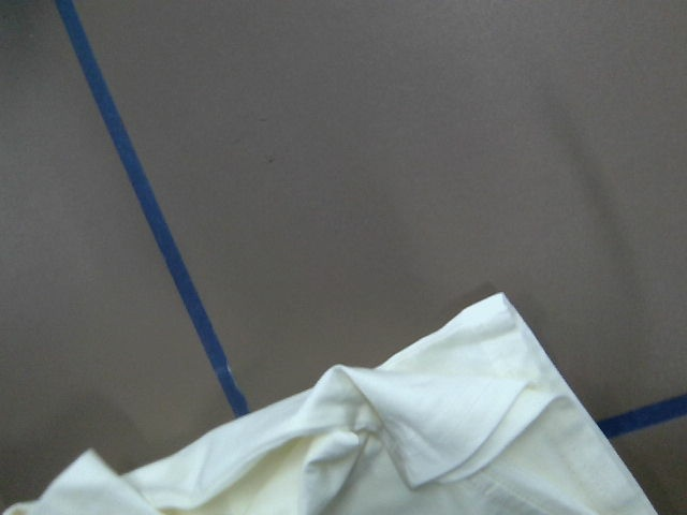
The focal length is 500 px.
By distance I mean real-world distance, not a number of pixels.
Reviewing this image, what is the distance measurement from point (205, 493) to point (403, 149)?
20.0 centimetres

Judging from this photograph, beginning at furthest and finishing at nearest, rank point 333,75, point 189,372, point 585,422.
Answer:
point 189,372, point 333,75, point 585,422

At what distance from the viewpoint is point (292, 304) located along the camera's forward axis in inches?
10.13

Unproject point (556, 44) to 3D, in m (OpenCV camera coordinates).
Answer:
(0.096, -0.096, 0.225)

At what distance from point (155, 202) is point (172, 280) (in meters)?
0.044

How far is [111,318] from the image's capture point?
0.279m

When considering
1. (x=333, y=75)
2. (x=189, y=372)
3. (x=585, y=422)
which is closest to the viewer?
(x=585, y=422)

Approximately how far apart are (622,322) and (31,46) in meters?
0.341

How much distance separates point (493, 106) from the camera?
23.2 centimetres

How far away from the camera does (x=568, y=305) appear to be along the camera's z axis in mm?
230

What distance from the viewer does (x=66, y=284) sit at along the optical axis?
0.284m

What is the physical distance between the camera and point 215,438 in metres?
0.257

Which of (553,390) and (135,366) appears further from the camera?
(135,366)

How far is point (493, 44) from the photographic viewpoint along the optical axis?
230 mm

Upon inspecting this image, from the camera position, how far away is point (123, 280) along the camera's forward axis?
276mm

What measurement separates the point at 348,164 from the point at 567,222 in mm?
107

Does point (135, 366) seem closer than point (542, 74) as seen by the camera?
No

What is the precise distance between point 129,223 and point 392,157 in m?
0.148

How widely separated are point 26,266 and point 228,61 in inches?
6.59

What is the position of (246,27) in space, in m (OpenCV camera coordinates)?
(-0.050, -0.116, 0.252)

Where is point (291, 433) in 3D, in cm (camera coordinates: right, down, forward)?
(-2.6, 8.7, 24.1)

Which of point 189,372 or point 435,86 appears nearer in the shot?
point 435,86

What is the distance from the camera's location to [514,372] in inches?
8.93
